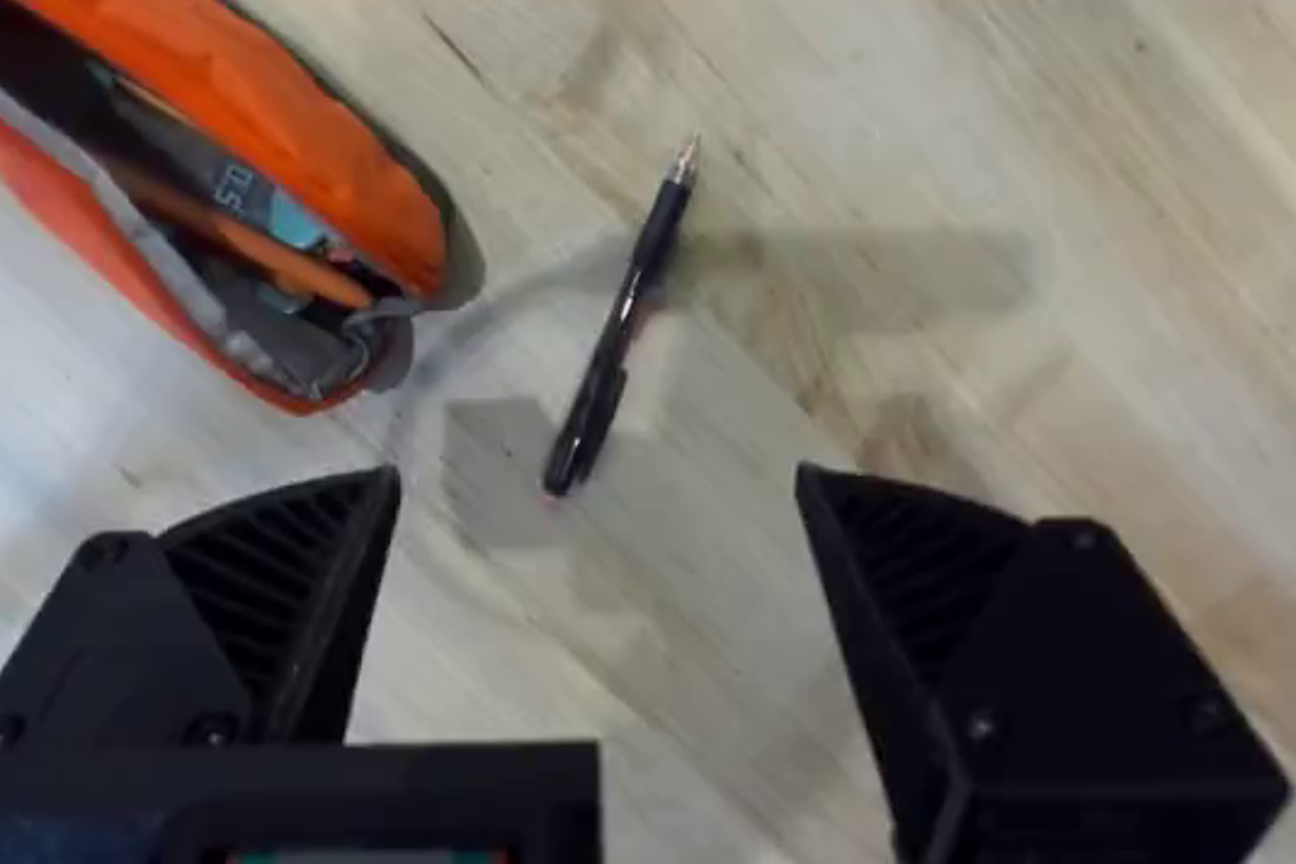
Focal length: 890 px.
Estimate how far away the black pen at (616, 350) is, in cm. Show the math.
True size ~ 14.1 cm
Edges: (556, 497), (698, 151)
Size in the image = sqrt((698 - 556)**2 + (497 - 151)**2) = 374 px
Depth = focal length * true size / size in the image = 890 * 14.1 / 374 = 33.6 cm
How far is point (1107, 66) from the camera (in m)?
0.32
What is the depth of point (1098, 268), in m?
0.33
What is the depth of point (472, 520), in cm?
35.7
